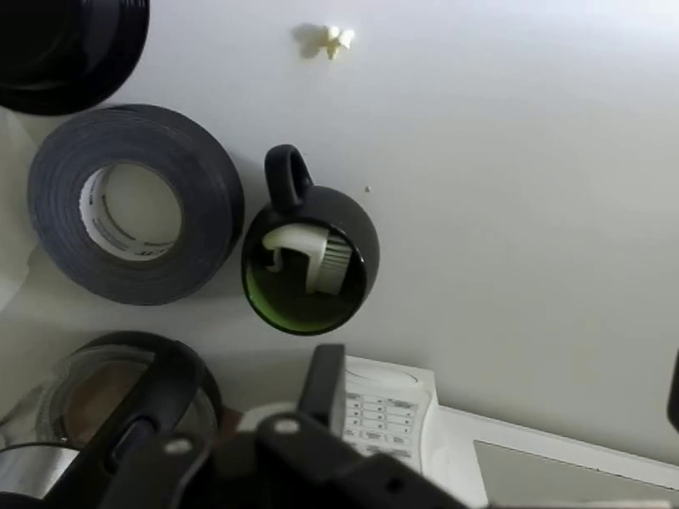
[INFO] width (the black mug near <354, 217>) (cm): 10
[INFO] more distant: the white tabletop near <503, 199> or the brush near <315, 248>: white tabletop
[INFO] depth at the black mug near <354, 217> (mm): 440
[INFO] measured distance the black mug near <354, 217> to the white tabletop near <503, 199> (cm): 15
